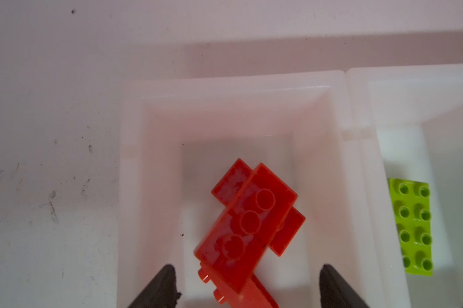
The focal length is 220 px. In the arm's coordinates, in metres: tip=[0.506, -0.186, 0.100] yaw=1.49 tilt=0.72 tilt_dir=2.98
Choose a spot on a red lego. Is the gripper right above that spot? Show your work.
Red lego: at (247, 223)
Going straight down, the gripper lands at: (242, 266)
Offset right in the picture ≈ 0.003 m
Offset up in the picture ≈ 0.021 m
Picture right, in the arm's axes = (cos(yaw), sin(yaw)) = (cos(1.49), sin(1.49)) = (0.081, 0.997)
Picture up, in the arm's axes = (-sin(yaw), cos(yaw)) = (-0.997, 0.081)
Move = offset right · picture right + offset up · picture up = 0.003 · (0.081, 0.997) + 0.021 · (-0.997, 0.081) = (-0.021, 0.005) m
Target = tip + move = (0.506, -0.186) + (-0.021, 0.005) = (0.485, -0.181) m
Length of the move = √((-0.021)² + 0.005²) = 0.022 m
Lined up (within 0.02 m)? 0.022 ≥ 0.02, so no
